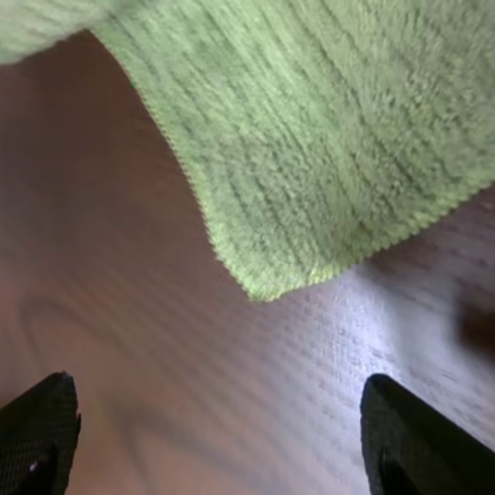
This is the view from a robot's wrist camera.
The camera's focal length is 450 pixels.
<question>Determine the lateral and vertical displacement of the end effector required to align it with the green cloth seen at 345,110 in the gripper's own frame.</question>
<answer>3.3 cm right / 5.5 cm up.</answer>
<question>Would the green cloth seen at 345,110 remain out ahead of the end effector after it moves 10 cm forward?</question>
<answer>No.</answer>
